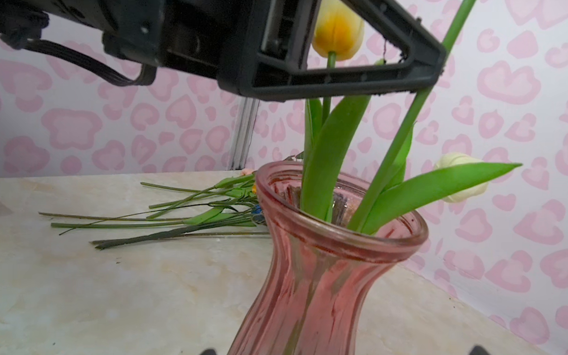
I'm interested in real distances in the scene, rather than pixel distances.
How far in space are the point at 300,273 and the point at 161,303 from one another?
28.0 cm

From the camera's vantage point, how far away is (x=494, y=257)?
1.657 feet

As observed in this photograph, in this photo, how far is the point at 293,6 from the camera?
4.95 inches

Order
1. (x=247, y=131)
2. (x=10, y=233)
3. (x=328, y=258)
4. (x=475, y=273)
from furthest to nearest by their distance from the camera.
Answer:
(x=247, y=131) → (x=475, y=273) → (x=10, y=233) → (x=328, y=258)

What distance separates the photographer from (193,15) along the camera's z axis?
0.11 meters

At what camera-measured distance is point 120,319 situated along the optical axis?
348mm

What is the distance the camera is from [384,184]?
0.18 meters

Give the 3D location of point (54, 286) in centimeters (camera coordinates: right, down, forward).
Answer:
(-23.4, 10.8, 37.3)

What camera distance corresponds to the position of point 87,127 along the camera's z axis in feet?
2.28

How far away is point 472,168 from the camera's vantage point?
6.12 inches

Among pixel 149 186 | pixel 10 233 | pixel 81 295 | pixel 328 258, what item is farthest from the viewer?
pixel 149 186

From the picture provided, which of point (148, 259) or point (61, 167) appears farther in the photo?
point (61, 167)

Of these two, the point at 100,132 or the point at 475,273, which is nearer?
the point at 475,273

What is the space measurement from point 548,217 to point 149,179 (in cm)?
74.3

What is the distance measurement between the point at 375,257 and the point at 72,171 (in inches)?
28.62

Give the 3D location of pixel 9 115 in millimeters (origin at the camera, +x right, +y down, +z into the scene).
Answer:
(-445, -94, 616)

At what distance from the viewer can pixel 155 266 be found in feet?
1.43

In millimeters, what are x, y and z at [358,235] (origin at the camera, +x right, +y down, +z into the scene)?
(33, 24, 129)

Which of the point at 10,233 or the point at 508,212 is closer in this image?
the point at 10,233

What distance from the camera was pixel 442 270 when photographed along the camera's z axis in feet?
1.87

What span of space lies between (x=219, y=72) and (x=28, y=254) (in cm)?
40.3

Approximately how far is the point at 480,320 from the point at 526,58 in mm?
427

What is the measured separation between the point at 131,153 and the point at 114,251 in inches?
14.39
